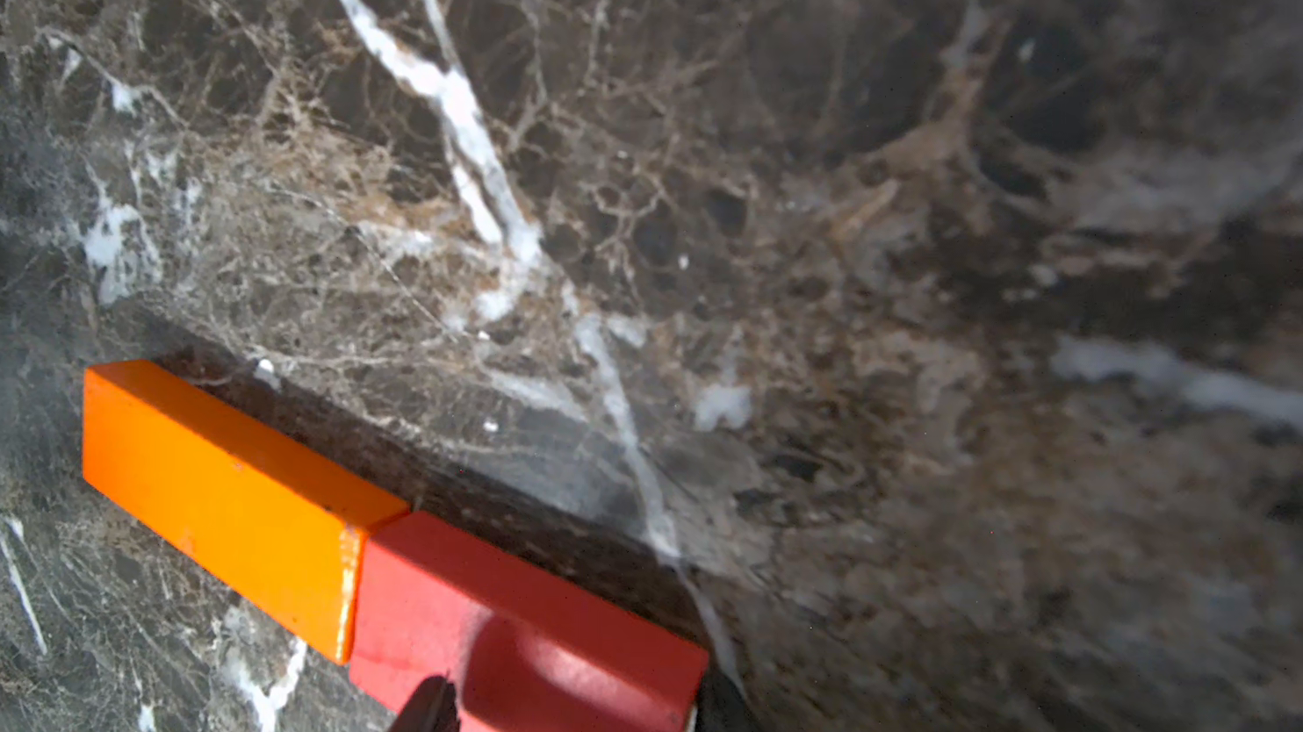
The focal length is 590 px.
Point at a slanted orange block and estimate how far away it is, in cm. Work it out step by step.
Location: (272, 517)
Endpoints: (193, 558), (266, 426)
Size in pixels = √((266 − 193)² + (558 − 426)²) = 151 px
Real size ≈ 3.2 cm
Depth = focal length × real size / size in pixels = 590 × 3.2 / 151 = 12.5 cm
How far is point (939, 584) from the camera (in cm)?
8.0
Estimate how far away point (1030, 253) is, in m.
0.071
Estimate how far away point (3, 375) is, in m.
0.188
